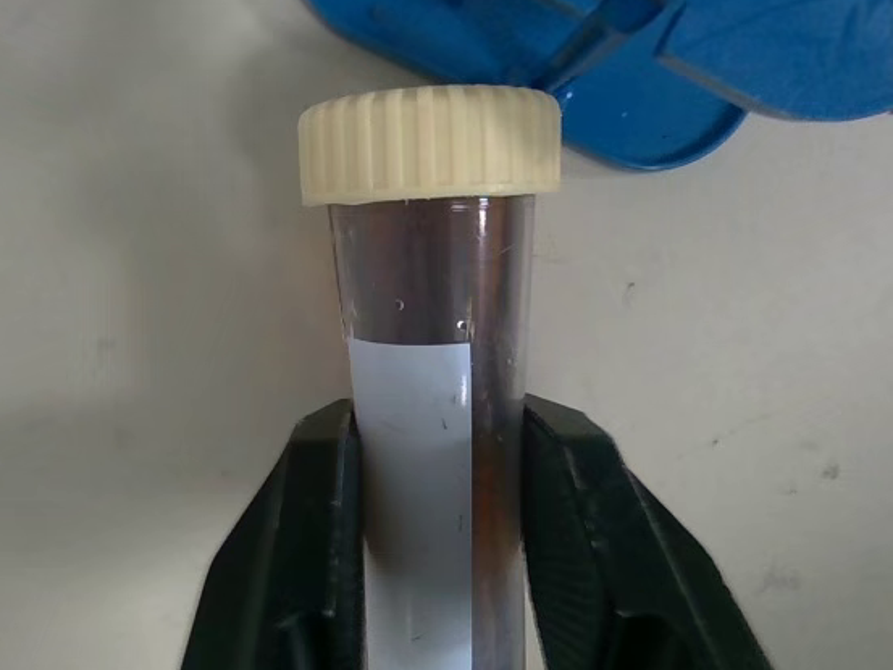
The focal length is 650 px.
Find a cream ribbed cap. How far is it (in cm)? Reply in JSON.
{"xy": [431, 141], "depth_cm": 7.1}
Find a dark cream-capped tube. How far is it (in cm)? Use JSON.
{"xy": [428, 175], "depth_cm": 7.2}
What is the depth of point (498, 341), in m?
0.08
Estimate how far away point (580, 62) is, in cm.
8.3
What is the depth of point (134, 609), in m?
0.12
